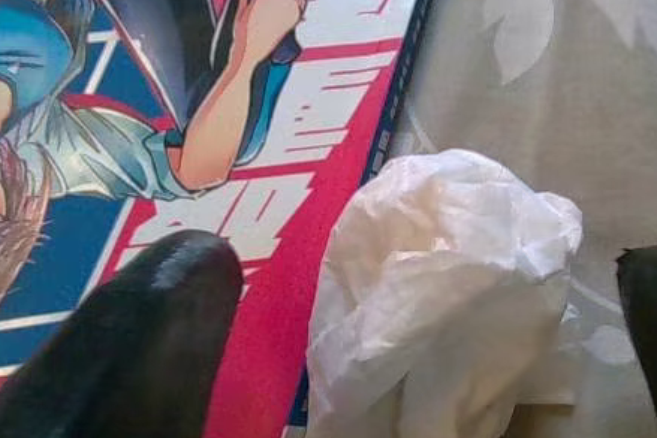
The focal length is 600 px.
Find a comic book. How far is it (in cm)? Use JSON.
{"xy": [162, 163], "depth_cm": 13.8}
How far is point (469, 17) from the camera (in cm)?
15.7
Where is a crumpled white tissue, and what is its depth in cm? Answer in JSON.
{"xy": [445, 314], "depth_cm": 9.0}
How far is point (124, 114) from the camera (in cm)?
14.1
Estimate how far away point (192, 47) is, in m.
0.147
